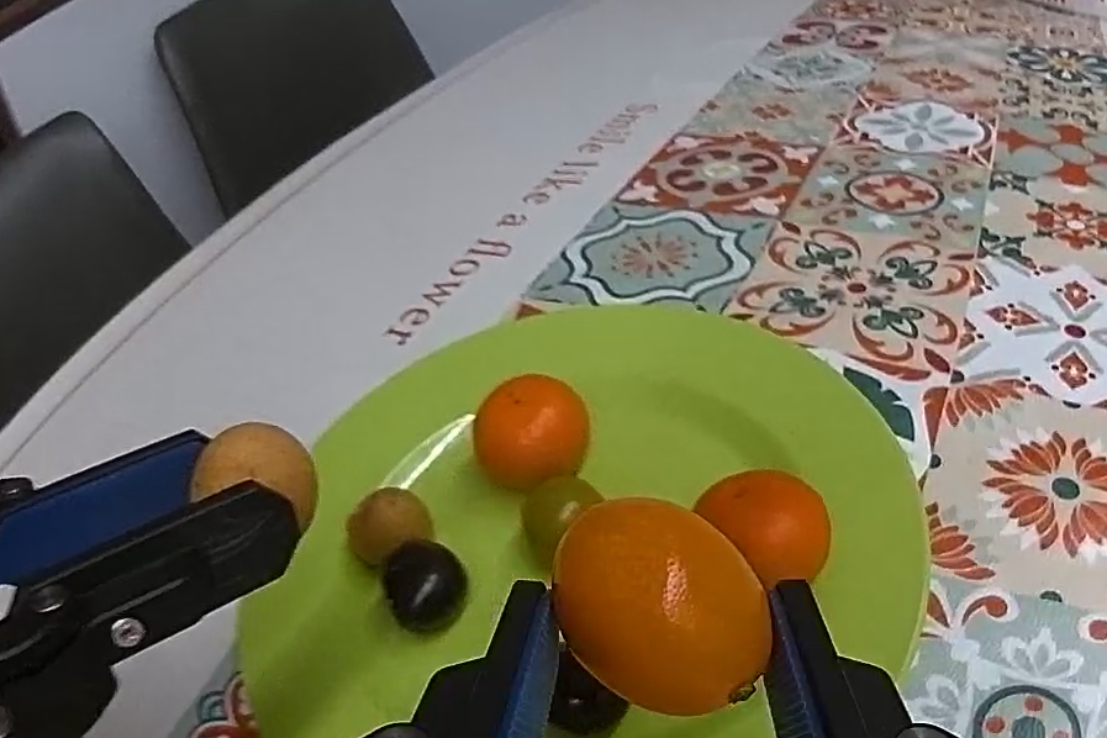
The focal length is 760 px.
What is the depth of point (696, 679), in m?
0.102
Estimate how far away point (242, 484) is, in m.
0.119
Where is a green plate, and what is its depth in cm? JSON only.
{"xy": [692, 400], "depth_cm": 27.0}
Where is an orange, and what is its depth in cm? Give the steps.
Location: (658, 601)
Opposite edges: (566, 532), (754, 682)
Size in the image = sqrt((754 - 566)**2 + (682 - 532)**2) = 241 px
Real size ~ 3.6 cm
Distance from the camera = focal length * real size / size in the image = 760 * 3.6 / 241 = 11.4 cm
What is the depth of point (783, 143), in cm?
43.9
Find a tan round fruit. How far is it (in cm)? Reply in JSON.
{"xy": [253, 451], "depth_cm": 12.7}
